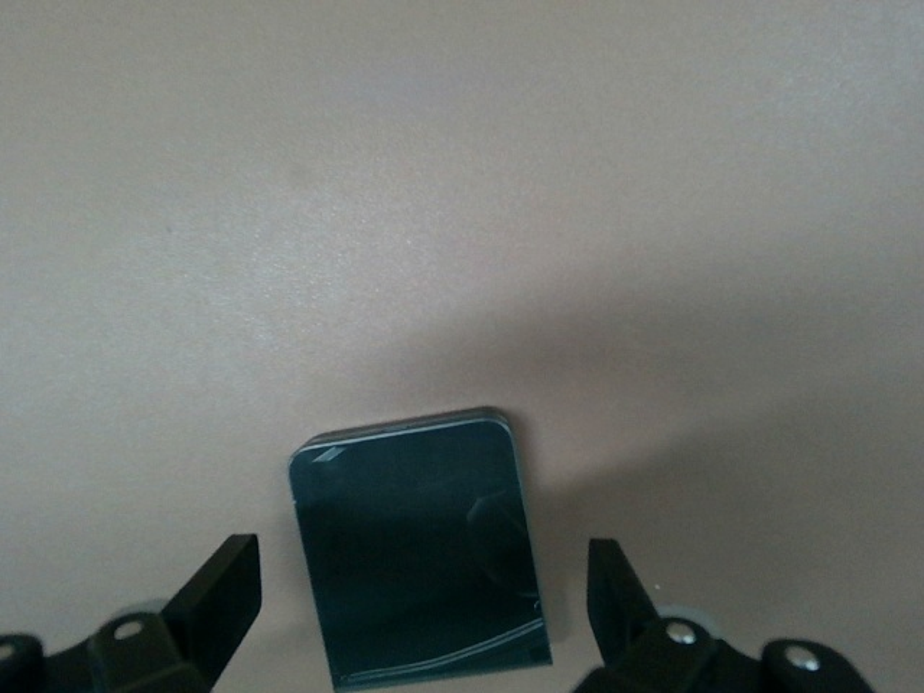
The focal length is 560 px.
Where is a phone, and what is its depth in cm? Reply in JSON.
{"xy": [412, 513], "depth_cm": 17.4}
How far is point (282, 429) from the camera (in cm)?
18.8
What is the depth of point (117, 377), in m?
0.190
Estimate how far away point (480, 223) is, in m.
0.180
